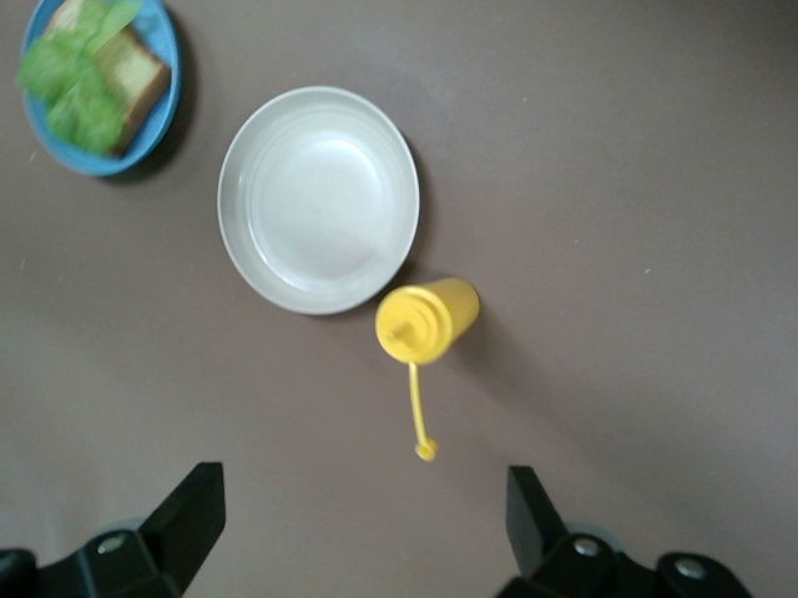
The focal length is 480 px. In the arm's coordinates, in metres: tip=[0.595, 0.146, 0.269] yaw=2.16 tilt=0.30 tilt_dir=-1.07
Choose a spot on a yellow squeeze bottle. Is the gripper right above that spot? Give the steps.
Yellow squeeze bottle: at (422, 318)
Going straight down, the gripper lands at: (476, 341)
Error right in the image ≈ -0.011 m
Error up in the image ≈ 0.039 m
Image right, in the arm's axes = (cos(yaw), sin(yaw)) = (cos(2.16), sin(2.16)) = (-0.556, 0.831)
Image up, in the arm's axes = (-sin(yaw), cos(yaw)) = (-0.831, -0.556)
Move = error right × image right + error up × image up = -0.011 × (-0.556, 0.831) + 0.039 × (-0.831, -0.556) = (-0.026, -0.031) m
Goal = tip + move = (0.595, 0.146) + (-0.026, -0.031) = (0.569, 0.115) m
Distance to move = √((-0.026)² + (-0.031)²) = 0.040 m
Lined up (within 0.02 m)? 0.040 ≥ 0.02, so no
